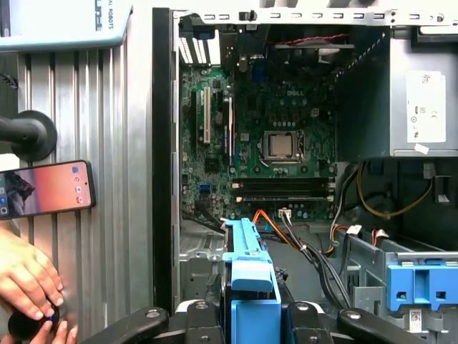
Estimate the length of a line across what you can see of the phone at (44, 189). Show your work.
Actual size ≈ 7.6 cm
Edges: (41, 166), (48, 213)
Size in the image = sqrt((48 - 41)^2 + (213 - 166)^2) = 48 px
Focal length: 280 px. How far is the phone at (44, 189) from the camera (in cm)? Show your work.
Depth = focal length * actual size / size in the image = 280 * 7.6 / 48 = 44.3 cm
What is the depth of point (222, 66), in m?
0.446
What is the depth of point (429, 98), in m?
0.308
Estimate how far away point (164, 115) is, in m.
0.291
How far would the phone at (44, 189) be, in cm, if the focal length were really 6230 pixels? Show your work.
Depth = focal length * actual size / size in the image = 6230 * 7.6 / 48 = 986.4 cm
